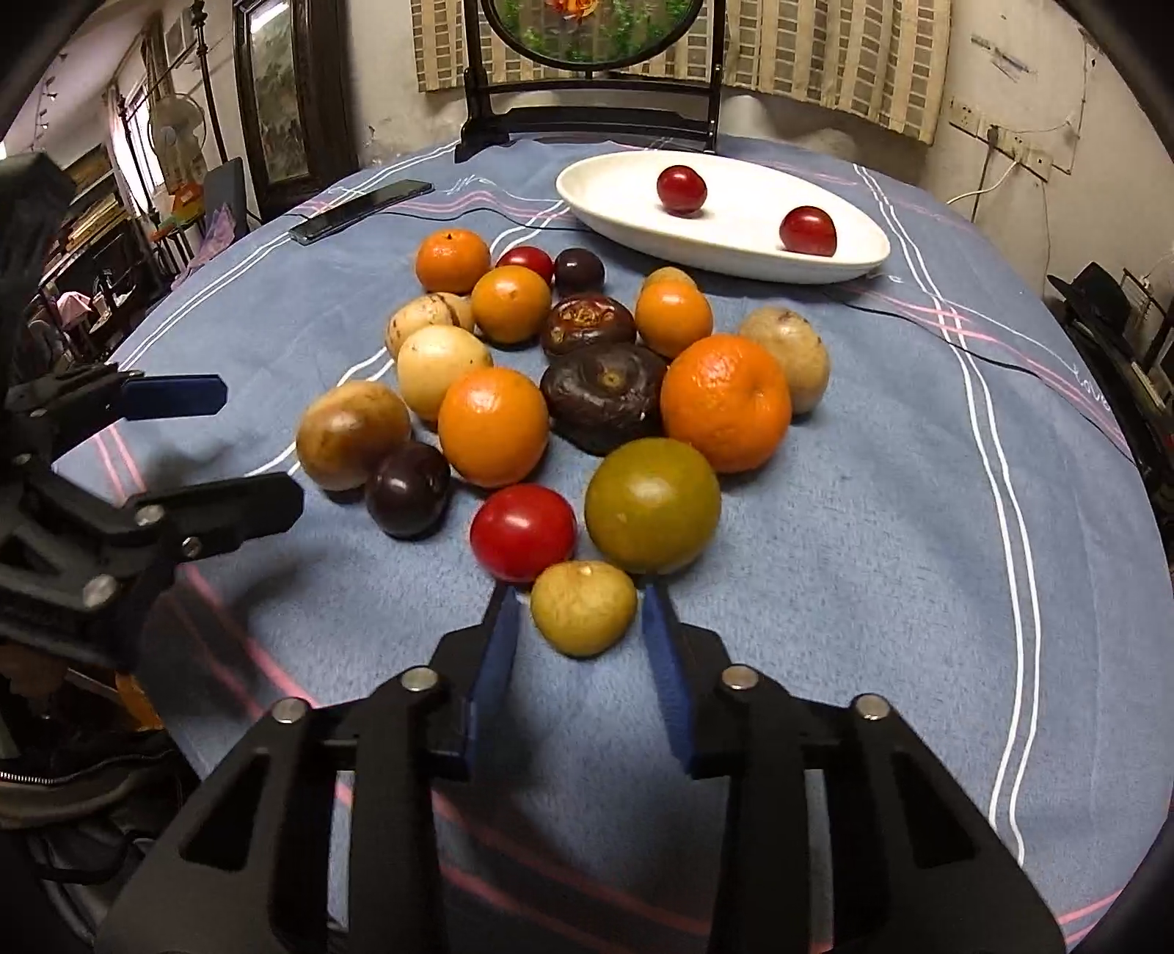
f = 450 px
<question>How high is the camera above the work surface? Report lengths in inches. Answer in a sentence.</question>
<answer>The camera is at 4.8 in.</answer>
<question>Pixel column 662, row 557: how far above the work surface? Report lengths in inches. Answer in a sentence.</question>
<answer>Its height is 0.8 in.</answer>
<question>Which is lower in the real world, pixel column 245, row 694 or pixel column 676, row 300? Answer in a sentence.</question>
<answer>Pixel column 245, row 694 is lower.</answer>
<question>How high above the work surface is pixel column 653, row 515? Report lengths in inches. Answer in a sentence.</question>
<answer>Its height is 1.1 in.</answer>
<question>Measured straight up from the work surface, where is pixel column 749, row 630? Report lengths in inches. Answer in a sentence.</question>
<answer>It's 0.0 in up.</answer>
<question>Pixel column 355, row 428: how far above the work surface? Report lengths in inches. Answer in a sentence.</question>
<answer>Its height is 1.0 in.</answer>
